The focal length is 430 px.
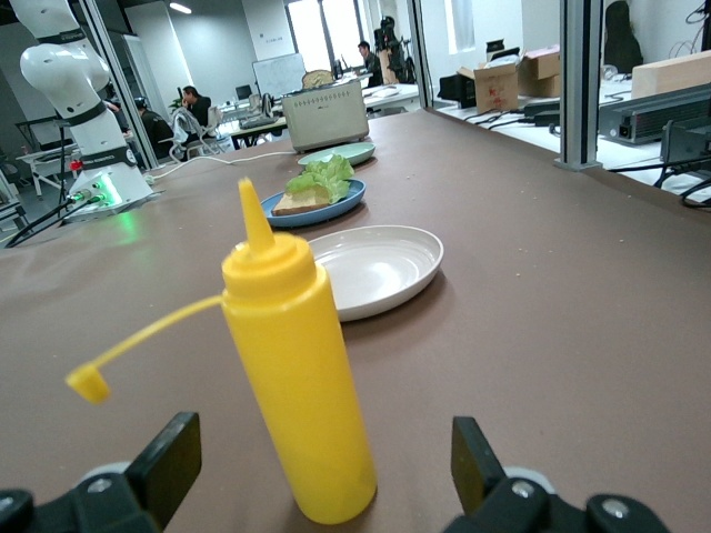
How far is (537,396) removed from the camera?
0.274m

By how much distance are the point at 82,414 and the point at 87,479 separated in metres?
0.302

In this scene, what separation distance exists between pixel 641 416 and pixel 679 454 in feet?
0.088

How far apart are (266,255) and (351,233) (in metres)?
0.378

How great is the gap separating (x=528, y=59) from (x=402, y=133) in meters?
0.535

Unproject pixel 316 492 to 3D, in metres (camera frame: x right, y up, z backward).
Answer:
(-0.021, -0.111, -0.212)

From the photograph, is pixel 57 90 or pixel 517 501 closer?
pixel 517 501

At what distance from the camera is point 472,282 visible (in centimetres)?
42.0

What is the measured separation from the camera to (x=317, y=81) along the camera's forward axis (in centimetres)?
134.1

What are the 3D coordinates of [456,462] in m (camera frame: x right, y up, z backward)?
(0.032, -0.064, -0.141)

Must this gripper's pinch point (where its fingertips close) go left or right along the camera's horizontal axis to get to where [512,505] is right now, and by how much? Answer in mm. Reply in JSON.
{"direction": "right", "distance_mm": 46}

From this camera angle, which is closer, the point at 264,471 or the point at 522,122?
the point at 264,471

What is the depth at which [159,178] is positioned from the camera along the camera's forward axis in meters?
1.472

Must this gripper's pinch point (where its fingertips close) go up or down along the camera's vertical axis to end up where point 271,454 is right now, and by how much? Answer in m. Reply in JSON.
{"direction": "down", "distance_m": 0.060}

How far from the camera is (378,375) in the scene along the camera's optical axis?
0.323 m

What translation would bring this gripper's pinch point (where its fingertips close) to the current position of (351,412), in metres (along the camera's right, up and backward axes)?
(0.008, -0.009, -0.041)

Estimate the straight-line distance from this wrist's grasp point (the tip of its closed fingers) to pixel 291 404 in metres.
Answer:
0.028

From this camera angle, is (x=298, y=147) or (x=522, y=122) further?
(x=298, y=147)

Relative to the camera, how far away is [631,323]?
31.9cm

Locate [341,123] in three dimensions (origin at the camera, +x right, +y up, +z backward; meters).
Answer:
(-0.051, 0.441, -1.310)

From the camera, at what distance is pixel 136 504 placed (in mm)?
100

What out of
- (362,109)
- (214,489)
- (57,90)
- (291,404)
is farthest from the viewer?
(362,109)

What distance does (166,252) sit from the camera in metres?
0.707

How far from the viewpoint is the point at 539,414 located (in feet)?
0.855

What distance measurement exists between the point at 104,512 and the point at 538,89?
1.644 metres

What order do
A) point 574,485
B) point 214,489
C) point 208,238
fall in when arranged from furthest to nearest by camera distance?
point 208,238, point 214,489, point 574,485

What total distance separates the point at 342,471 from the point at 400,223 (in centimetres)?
44.0
